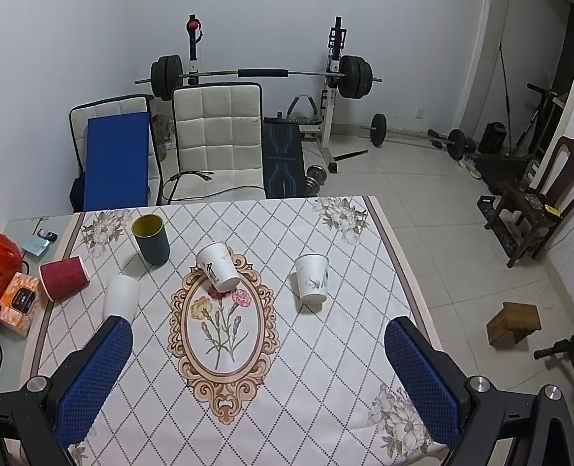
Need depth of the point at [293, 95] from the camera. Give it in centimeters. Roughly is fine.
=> 229cm
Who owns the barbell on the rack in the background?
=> The photo can't tell me that.
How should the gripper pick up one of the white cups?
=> Close the jaws gently around its sides so that it doesn't get crushed or knocked over.
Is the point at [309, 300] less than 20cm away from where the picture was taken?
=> no
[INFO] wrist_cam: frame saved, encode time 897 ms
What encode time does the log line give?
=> 897 ms
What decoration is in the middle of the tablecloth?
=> It has flowers on stems inside an ornate brown oval frame.
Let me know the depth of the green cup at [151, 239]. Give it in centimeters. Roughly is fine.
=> 59cm
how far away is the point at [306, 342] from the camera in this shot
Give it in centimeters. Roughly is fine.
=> 56cm
